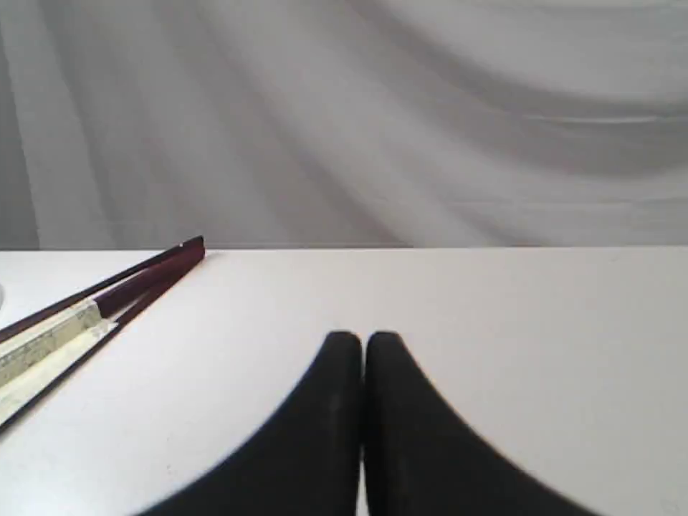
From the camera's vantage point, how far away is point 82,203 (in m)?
1.56

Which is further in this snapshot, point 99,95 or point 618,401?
point 99,95

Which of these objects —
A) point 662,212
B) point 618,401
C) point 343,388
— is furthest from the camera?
point 662,212

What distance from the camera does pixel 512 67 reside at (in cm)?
126.1

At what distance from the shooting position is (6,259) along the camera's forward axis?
2.495ft

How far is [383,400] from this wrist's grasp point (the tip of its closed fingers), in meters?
0.03

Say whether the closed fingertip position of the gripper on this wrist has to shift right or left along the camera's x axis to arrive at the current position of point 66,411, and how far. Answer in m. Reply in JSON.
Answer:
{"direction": "left", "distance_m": 0.230}

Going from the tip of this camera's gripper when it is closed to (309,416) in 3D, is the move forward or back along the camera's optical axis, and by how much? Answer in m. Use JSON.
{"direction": "back", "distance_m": 0.037}

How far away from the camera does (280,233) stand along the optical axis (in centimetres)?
152.8

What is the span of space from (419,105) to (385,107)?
0.229 ft

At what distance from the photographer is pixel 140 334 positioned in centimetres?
62.4

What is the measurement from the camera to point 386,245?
4.843 ft

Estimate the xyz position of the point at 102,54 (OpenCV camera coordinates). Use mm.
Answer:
(-507, -429, 1364)

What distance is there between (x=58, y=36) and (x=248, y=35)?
0.40m

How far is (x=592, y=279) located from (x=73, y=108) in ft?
3.95

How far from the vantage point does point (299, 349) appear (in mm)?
588

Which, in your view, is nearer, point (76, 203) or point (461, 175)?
point (461, 175)

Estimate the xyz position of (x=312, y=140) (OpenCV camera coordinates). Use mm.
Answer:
(-69, -254, 1394)

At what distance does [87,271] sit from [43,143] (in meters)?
0.89

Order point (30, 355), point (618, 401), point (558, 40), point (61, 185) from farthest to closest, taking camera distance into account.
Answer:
point (61, 185), point (558, 40), point (30, 355), point (618, 401)

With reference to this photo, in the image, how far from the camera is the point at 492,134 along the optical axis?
1329 mm

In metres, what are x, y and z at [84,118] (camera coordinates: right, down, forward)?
(-0.575, -0.311, 1.453)

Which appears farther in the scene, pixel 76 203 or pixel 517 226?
pixel 76 203

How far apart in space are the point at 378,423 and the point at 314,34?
50.35 inches

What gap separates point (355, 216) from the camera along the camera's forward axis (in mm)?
1460

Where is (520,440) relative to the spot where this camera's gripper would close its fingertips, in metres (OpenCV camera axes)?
(0.128, 0.112, 0.366)

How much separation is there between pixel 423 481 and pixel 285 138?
53.91 inches
